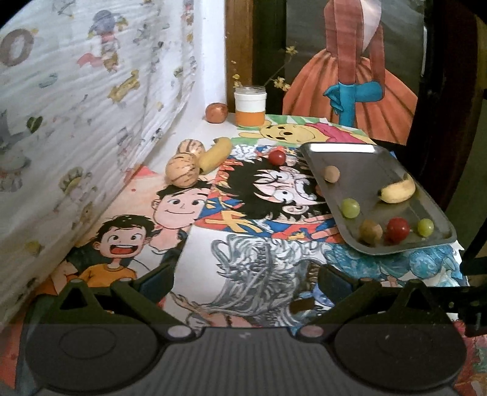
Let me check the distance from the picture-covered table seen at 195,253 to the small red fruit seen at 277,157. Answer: I'd say 0.236 m.
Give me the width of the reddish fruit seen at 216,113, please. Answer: I'd say 0.065 m.
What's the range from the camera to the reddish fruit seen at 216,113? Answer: It's 0.579 m away.
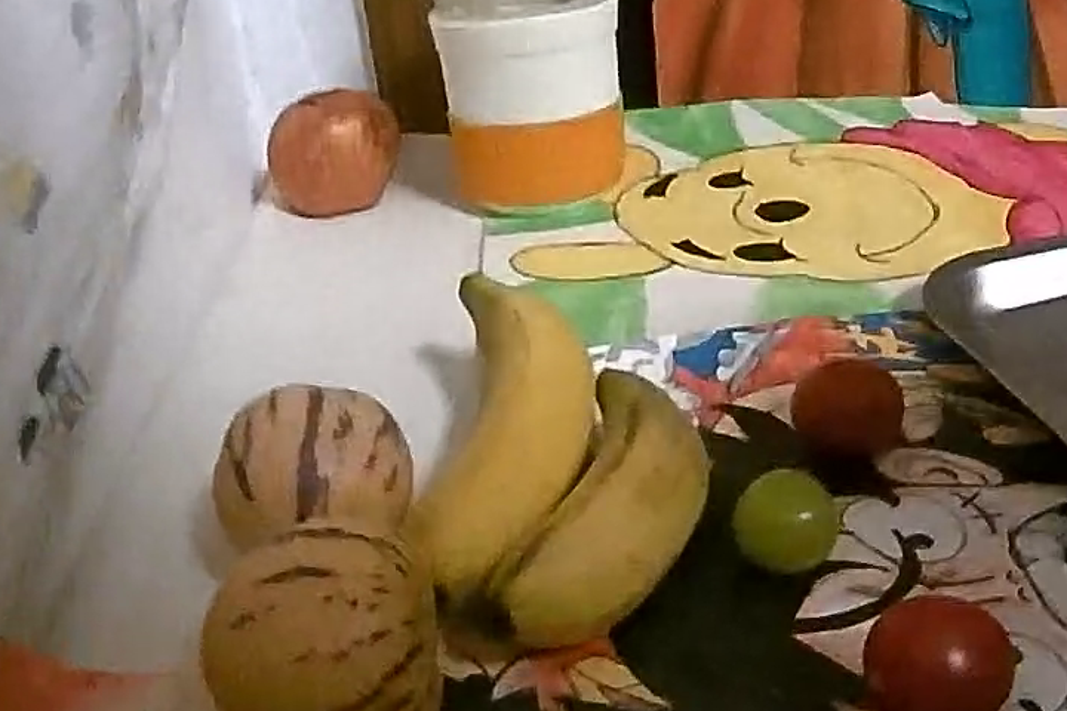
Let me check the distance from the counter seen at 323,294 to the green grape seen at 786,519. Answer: I'd say 0.250 m.
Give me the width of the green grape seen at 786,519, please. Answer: I'd say 0.026 m.
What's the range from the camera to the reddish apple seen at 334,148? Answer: It's 0.481 m away.
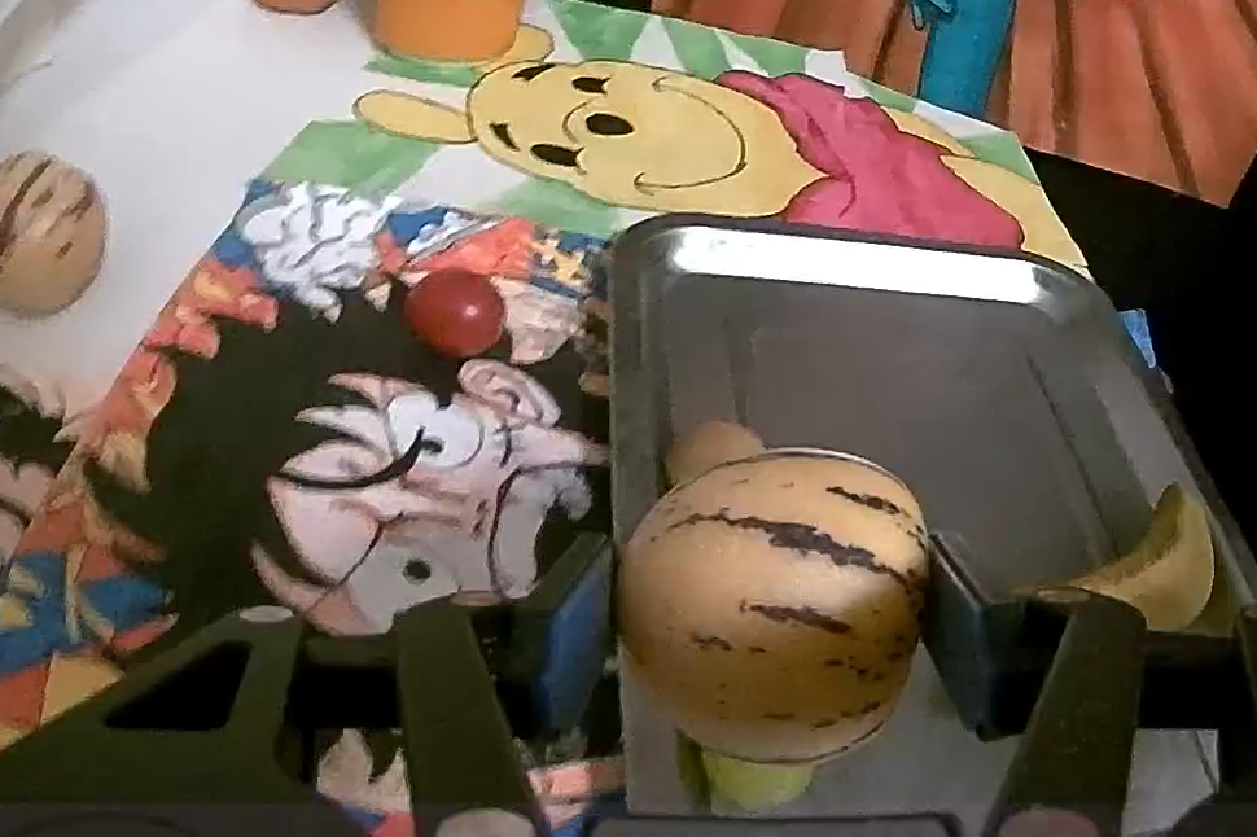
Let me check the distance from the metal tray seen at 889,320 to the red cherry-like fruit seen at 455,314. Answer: I'd say 0.166 m.
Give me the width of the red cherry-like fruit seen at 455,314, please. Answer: I'd say 0.032 m.
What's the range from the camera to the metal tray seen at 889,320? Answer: It's 0.371 m away.
